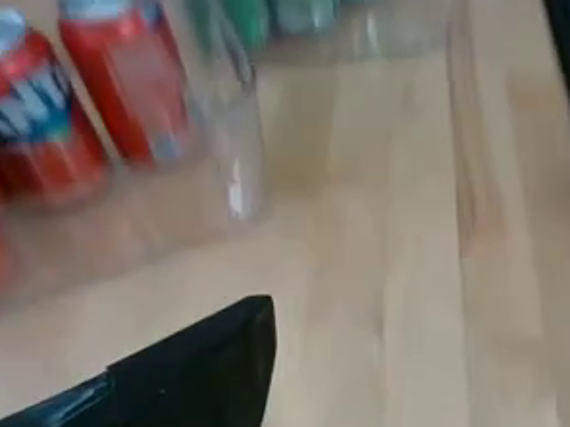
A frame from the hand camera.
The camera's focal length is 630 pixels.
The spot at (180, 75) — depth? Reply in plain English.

The spot at (180, 75) appears at a camera distance of 469 millimeters.

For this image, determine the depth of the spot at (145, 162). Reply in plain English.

The estimated depth of the spot at (145, 162) from the camera is 482 millimeters.

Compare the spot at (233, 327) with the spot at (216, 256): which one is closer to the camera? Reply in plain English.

Between the spot at (233, 327) and the spot at (216, 256), the lens is nearest to the spot at (233, 327).

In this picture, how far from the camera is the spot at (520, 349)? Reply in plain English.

The spot at (520, 349) is at a depth of 350 millimeters.

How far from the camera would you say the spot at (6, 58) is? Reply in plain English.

The estimated depth of the spot at (6, 58) from the camera is 397 millimeters.

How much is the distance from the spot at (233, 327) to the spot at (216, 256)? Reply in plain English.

From the spot at (233, 327) to the spot at (216, 256) it is 340 millimeters.

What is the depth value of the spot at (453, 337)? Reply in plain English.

From where the picture was taken, the spot at (453, 337) is about 363 millimeters away.

